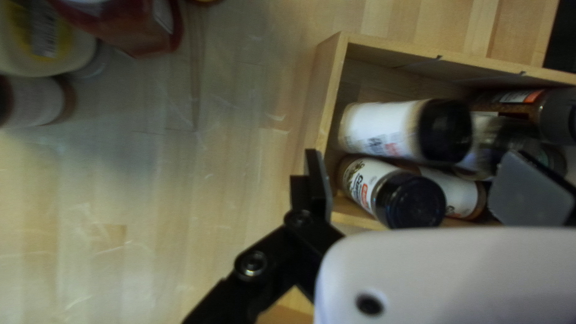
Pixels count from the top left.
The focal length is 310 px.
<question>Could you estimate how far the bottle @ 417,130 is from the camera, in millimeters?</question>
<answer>It's about 214 millimeters away.</answer>
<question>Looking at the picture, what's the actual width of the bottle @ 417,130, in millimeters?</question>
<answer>Around 41 millimeters, I'd say.</answer>
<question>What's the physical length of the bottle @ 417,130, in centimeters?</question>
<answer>Estimated 10.1 centimeters.</answer>
